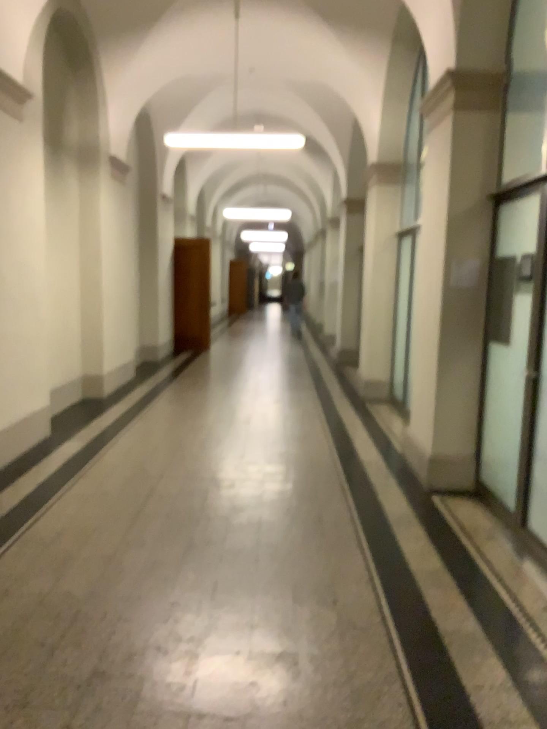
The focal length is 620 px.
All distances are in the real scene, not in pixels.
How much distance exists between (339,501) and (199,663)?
1988 mm

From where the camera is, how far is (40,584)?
3.07m

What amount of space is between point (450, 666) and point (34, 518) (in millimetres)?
2624

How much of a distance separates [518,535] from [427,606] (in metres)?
1.13

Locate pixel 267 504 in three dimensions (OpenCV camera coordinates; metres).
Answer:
(-0.05, 0.97, 4.22)

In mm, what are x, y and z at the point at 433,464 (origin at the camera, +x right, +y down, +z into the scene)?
(1202, 773, 4691)

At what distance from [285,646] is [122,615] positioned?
76 cm

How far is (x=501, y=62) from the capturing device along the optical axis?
4.36 m

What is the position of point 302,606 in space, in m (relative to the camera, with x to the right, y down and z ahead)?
(0.13, 1.16, 2.93)

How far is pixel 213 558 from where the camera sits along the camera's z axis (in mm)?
3395

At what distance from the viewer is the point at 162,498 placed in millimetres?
4262

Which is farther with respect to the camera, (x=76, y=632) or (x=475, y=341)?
(x=475, y=341)

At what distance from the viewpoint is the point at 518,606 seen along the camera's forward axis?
2.98m

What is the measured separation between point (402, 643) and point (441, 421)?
7.54ft

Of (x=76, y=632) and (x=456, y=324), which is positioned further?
(x=456, y=324)

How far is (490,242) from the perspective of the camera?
4641mm

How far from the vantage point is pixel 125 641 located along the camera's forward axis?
2627 millimetres

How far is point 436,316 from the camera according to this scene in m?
4.75

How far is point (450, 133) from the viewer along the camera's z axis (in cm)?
447

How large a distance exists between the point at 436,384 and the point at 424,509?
3.26 ft
